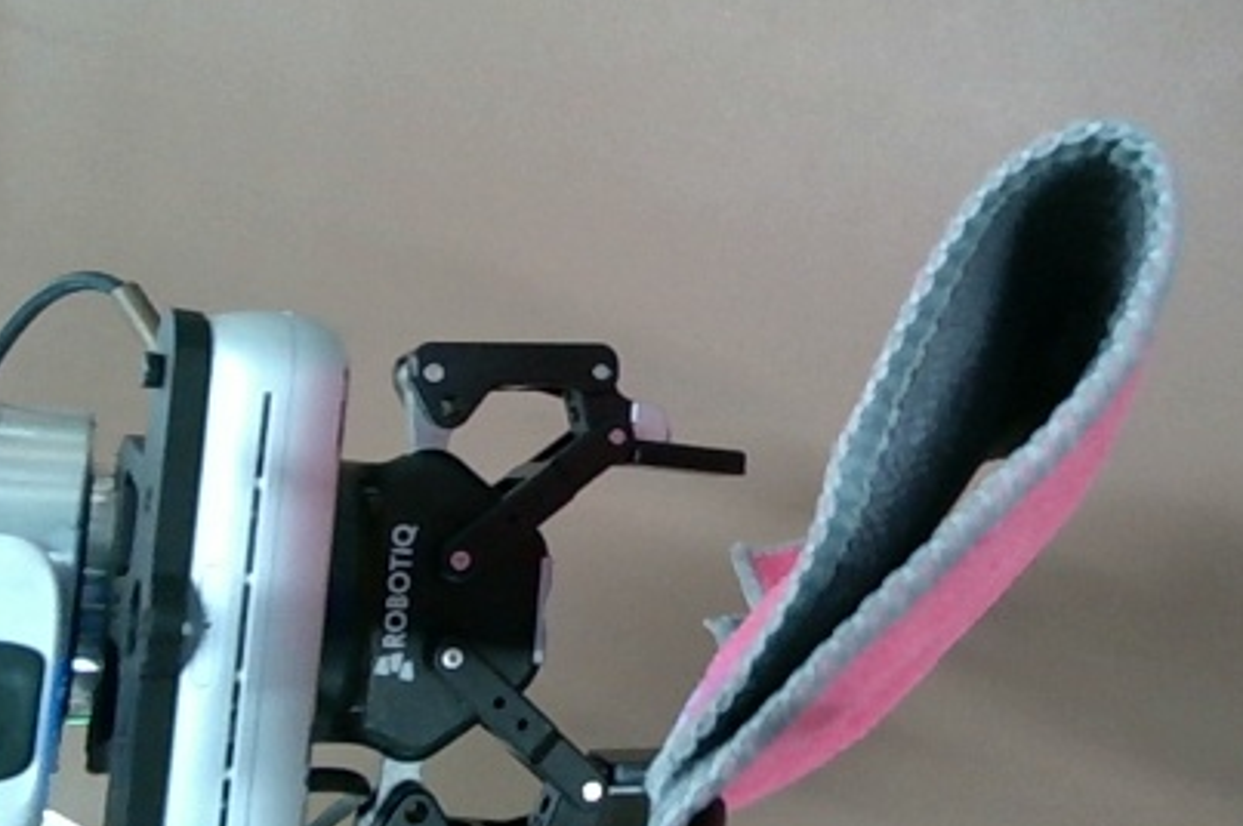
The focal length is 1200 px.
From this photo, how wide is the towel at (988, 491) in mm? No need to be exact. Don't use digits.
thirty millimetres
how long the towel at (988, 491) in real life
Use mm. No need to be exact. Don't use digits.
ninety-five millimetres
